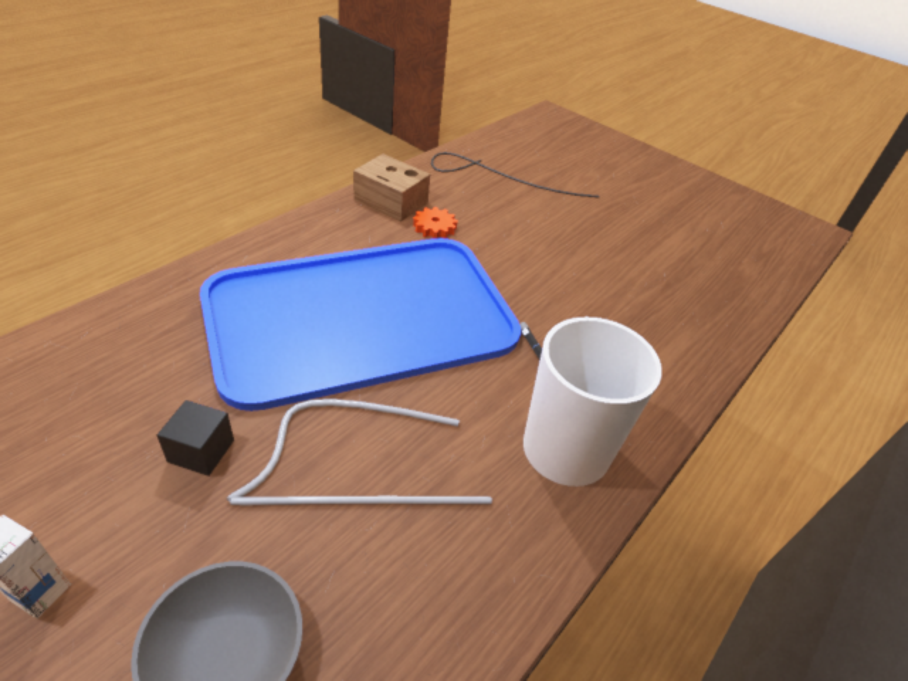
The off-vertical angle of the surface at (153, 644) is 33 deg.
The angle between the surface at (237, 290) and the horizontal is 0 deg.
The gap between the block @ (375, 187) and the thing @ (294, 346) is 5.5 cm.
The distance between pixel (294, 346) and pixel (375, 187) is 24.8 cm.
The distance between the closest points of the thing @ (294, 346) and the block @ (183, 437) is 2.9 cm.
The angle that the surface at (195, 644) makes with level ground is 1 deg.
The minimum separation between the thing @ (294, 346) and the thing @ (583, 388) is 7.6 cm.
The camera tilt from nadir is 46 deg.
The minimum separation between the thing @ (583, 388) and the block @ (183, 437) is 22.9 cm.
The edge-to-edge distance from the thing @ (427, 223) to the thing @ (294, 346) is 1.2 cm.
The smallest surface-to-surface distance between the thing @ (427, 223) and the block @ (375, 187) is 1.0 cm.
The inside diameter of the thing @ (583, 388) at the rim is 7.8 cm.
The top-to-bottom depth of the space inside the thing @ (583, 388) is 10.6 cm.
